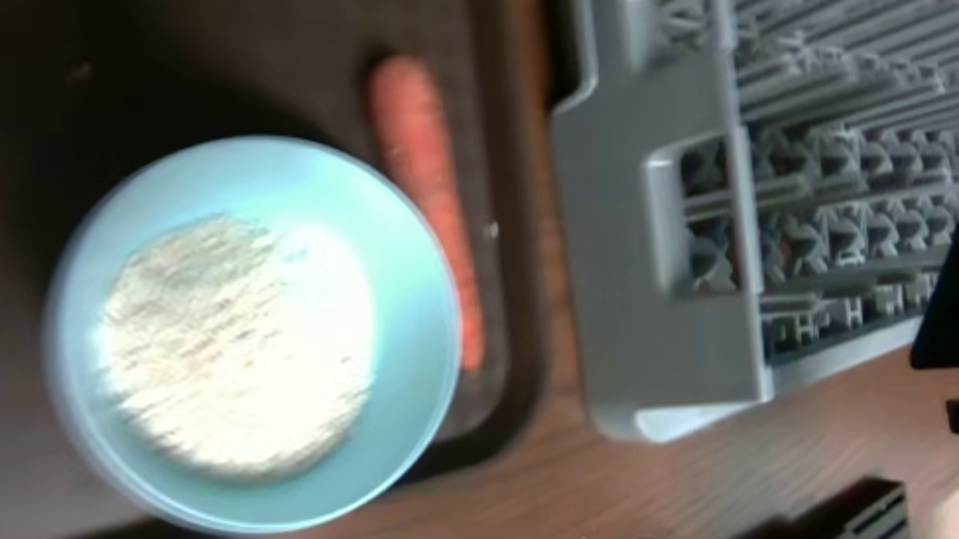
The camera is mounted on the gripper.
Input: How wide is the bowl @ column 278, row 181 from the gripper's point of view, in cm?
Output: I'd say 12.1 cm.
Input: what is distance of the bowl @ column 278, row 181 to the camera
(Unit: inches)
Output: The camera is 8.3 in from the bowl @ column 278, row 181.
